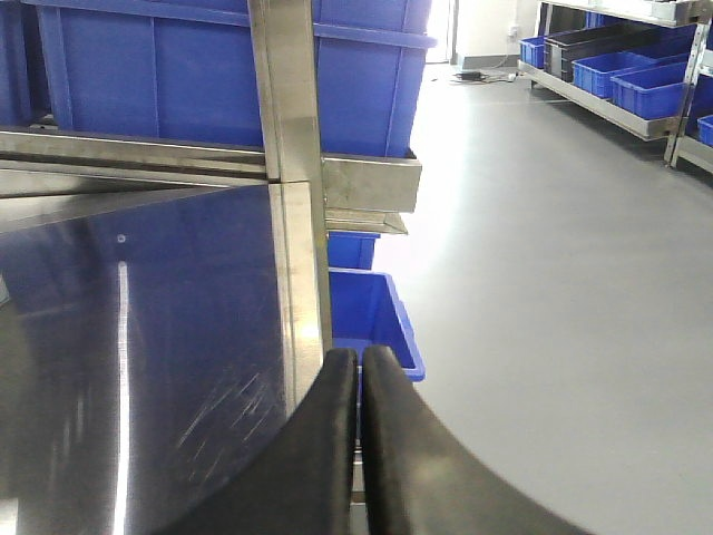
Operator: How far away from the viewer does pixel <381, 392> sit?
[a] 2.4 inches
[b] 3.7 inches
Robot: b
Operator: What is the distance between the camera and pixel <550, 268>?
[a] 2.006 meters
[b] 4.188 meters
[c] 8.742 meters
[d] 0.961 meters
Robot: a
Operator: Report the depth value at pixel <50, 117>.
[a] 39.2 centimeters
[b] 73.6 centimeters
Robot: b
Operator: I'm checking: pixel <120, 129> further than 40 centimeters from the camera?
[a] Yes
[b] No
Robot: a
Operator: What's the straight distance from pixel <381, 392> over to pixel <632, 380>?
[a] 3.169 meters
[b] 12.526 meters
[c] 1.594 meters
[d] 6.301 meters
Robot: c
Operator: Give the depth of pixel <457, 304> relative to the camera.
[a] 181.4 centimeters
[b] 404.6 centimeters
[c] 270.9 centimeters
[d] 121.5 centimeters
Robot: a
